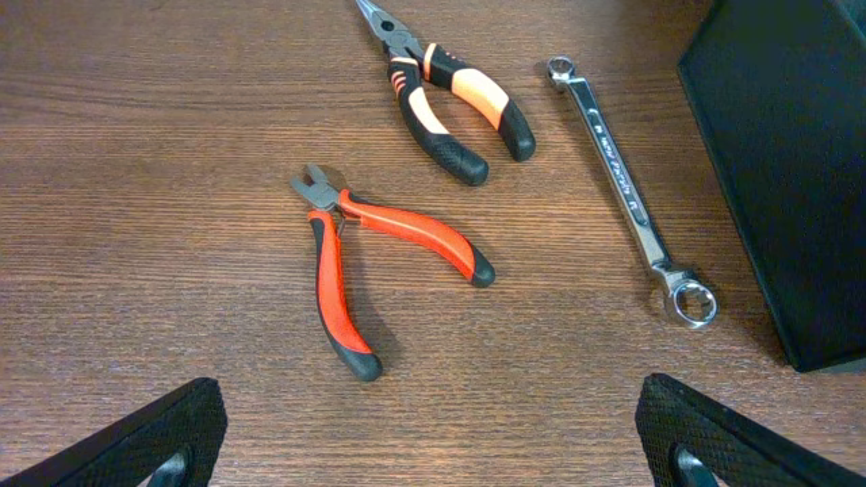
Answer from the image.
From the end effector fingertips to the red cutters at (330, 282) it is 10 cm.
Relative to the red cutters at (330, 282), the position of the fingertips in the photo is lower.
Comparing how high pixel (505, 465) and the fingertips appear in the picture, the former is lower.
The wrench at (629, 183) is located 16 cm from the end effector's fingertips.
